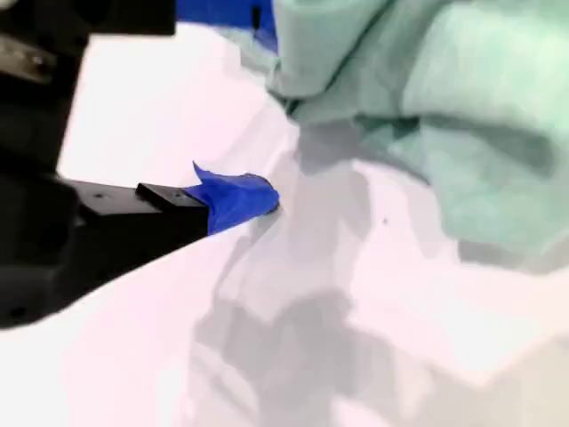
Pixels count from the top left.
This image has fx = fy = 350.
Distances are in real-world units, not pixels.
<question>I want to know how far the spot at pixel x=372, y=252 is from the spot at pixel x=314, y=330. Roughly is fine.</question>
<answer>1 inch</answer>
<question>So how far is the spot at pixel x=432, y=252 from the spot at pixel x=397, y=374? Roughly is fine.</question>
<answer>1 inch</answer>
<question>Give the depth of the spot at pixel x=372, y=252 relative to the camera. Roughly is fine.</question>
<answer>3 inches</answer>
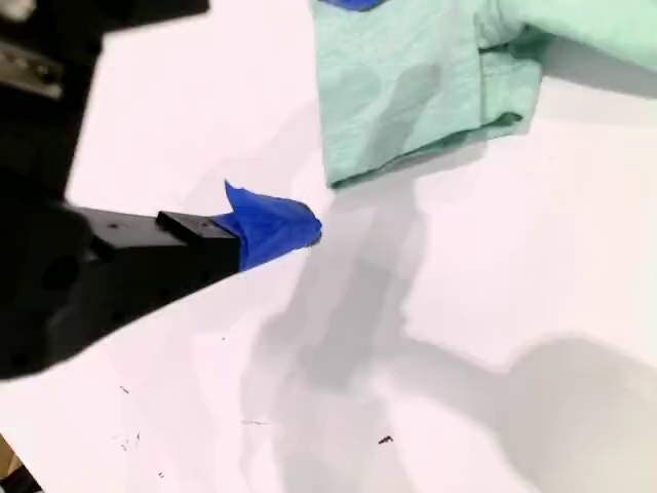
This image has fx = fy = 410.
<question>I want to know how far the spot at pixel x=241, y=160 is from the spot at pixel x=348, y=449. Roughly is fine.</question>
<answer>5 inches</answer>
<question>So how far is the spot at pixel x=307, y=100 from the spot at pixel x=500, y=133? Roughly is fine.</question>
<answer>3 inches</answer>
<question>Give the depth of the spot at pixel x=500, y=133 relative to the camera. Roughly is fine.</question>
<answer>4 inches</answer>
